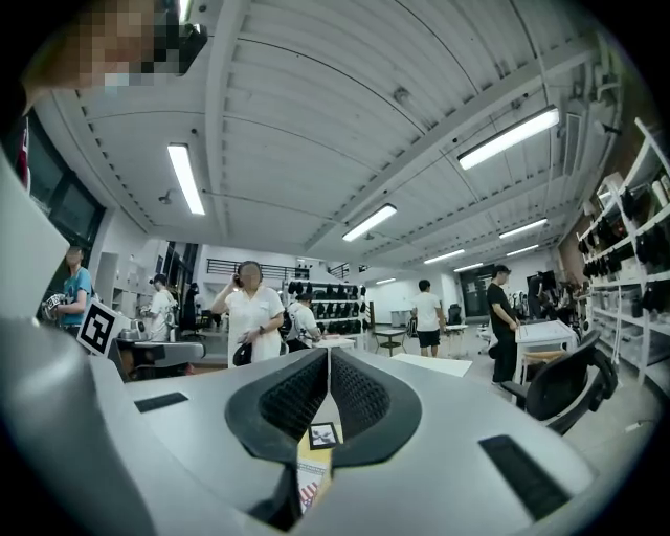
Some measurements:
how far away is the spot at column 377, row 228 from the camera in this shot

327.6 centimeters.

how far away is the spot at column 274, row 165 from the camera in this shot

165.9 centimeters.

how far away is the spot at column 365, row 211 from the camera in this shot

263.5 centimeters.

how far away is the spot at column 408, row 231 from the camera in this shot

339.7 centimeters.

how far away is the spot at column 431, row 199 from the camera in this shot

225.0 centimeters.

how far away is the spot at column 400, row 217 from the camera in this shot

282.1 centimeters.

